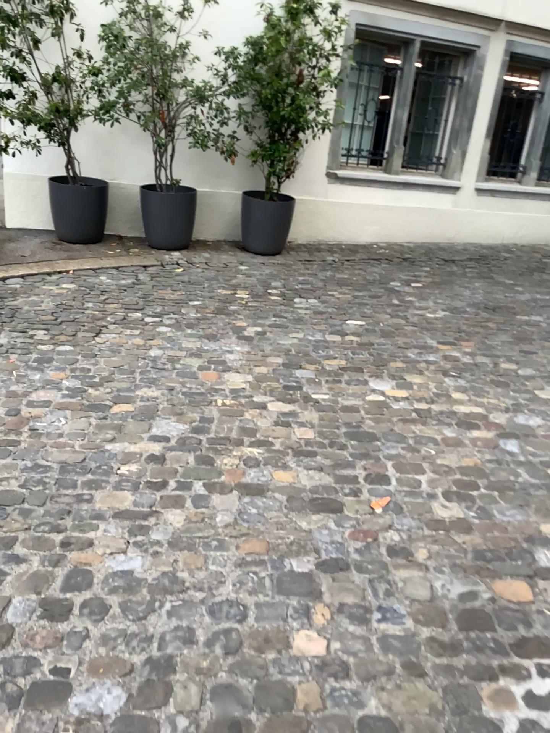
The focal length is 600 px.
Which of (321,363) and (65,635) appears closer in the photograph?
(65,635)

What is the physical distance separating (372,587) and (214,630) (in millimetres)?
490

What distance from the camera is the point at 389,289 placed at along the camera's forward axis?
16.4 feet

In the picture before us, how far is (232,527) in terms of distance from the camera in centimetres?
202

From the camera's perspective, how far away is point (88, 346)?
340cm

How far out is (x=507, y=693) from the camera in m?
1.49

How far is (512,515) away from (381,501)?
0.48 meters

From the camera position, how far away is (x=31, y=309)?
13.0ft

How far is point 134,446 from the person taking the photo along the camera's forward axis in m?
2.44

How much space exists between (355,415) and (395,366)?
2.31 ft

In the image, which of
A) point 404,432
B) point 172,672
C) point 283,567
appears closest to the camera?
point 172,672

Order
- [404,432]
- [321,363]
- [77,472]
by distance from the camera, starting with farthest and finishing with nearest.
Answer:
[321,363] > [404,432] > [77,472]

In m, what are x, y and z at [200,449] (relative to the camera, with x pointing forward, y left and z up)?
(2.46, 0.30, -0.37)

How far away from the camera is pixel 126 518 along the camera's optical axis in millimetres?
2023

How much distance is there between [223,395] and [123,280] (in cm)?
216

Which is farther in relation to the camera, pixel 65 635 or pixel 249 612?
pixel 249 612

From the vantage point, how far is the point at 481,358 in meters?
3.68

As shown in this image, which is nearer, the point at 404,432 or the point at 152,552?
the point at 152,552

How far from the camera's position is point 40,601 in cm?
167

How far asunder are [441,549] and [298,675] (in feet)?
2.33

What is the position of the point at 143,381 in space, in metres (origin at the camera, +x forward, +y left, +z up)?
(3.03, 0.66, -0.11)

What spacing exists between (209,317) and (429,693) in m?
2.86

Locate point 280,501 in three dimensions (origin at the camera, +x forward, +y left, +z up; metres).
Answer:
(2.18, -0.02, -0.51)
